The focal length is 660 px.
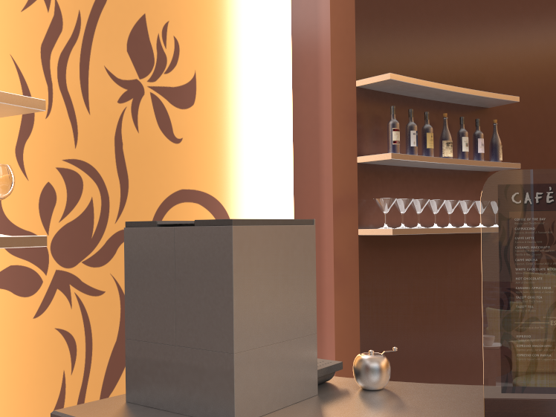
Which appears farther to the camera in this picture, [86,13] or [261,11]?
[261,11]

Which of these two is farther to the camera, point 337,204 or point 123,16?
point 337,204

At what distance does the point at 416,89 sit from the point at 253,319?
10.3ft

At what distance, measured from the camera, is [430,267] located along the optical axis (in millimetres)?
4266

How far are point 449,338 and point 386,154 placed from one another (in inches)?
56.3

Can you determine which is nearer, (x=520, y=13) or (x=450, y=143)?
(x=450, y=143)

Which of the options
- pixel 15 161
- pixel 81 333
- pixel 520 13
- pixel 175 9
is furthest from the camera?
pixel 520 13

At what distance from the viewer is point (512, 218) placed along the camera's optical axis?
3.56ft

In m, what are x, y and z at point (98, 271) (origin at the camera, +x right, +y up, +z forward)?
(-0.92, -0.32, 3.37)

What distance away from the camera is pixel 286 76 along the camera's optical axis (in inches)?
181

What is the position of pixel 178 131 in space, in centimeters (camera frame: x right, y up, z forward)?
(-58, 44, 381)

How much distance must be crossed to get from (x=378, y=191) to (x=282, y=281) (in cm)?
286

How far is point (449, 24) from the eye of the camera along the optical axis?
4444 mm

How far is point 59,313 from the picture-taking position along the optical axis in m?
3.19

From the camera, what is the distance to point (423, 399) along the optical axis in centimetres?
123

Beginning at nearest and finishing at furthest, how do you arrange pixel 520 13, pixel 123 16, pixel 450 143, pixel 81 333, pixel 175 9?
pixel 81 333
pixel 123 16
pixel 175 9
pixel 450 143
pixel 520 13

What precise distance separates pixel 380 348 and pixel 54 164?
214 cm

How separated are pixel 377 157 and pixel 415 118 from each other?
637mm

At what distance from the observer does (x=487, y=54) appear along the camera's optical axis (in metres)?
4.65

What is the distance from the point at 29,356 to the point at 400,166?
2.39 meters

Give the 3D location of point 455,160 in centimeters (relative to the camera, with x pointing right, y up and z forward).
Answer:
(108, 29, 405)

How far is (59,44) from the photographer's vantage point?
324cm

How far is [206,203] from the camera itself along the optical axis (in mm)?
3964
